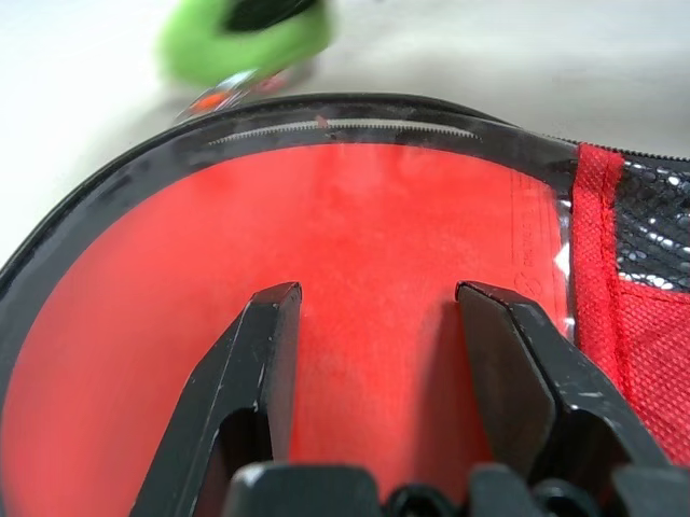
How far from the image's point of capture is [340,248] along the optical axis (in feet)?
0.407

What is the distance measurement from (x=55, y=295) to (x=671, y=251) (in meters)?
0.172

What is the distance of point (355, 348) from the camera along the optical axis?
10.6 centimetres

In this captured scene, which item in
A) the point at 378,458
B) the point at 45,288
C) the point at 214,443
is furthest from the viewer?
the point at 45,288

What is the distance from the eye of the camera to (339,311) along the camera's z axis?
0.112 m

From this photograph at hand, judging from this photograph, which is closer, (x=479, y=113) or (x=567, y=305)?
(x=567, y=305)

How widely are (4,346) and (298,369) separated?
8.4 centimetres

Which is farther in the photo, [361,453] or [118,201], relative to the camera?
[118,201]

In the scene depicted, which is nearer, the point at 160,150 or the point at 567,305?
the point at 567,305

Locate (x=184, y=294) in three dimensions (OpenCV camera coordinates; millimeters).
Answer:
(-47, 10, 123)

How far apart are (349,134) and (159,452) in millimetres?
114

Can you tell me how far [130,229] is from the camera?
0.140 m

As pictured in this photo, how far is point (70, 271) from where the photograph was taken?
13.2 cm

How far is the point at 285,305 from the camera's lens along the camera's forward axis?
0.282 feet

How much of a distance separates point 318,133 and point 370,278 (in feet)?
0.195

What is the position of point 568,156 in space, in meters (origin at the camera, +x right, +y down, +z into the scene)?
(0.064, -0.030, 0.121)

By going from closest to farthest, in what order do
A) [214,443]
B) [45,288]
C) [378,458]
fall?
[214,443], [378,458], [45,288]

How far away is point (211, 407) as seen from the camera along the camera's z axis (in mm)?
61

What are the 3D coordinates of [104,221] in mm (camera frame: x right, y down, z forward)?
(-81, -14, 141)

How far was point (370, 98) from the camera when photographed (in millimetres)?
148

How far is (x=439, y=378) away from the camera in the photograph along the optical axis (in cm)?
10.0

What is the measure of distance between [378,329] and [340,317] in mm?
11
